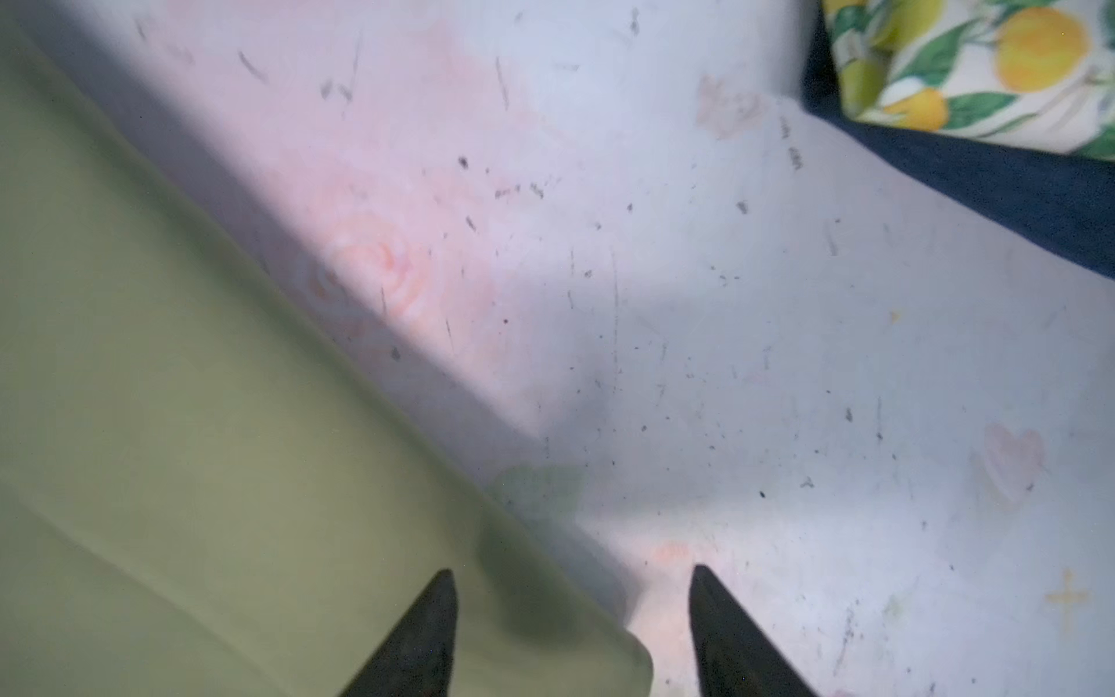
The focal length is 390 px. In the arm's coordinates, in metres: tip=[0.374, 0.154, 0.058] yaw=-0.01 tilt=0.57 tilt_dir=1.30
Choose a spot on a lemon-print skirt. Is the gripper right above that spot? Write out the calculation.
Lemon-print skirt: pixel (996, 71)
Spot straight below the gripper: (542, 522)
Error right in the picture ≈ 0.126 m
Error up in the picture ≈ 0.131 m
Picture right, in the arm's axes = (cos(yaw), sin(yaw)) = (cos(-0.01), sin(-0.01)) = (1.000, -0.010)
Picture up, in the arm's axes = (-sin(yaw), cos(yaw)) = (0.010, 1.000)
Move = error right × picture right + error up × picture up = 0.126 × (1.000, -0.010) + 0.131 × (0.010, 1.000) = (0.127, 0.130) m
Goal = tip + move = (0.374, 0.154) + (0.127, 0.130) = (0.501, 0.284) m
Length of the move = √(0.127² + 0.130²) = 0.182 m
Lined up (within 0.02 m)? 0.182 ≥ 0.02, so no
